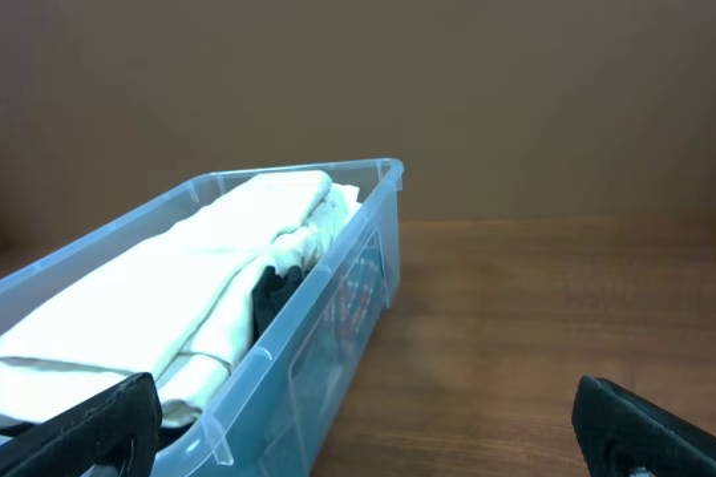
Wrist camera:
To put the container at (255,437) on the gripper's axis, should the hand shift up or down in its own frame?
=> down
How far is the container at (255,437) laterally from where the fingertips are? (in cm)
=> 5.7 centimeters left
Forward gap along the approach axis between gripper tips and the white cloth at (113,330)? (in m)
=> 0.138 meters
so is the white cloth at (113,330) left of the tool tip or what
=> yep
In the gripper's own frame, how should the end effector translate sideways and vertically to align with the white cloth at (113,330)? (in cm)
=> 15.9 centimeters left / 8.6 centimeters down
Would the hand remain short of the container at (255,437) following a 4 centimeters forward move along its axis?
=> yep
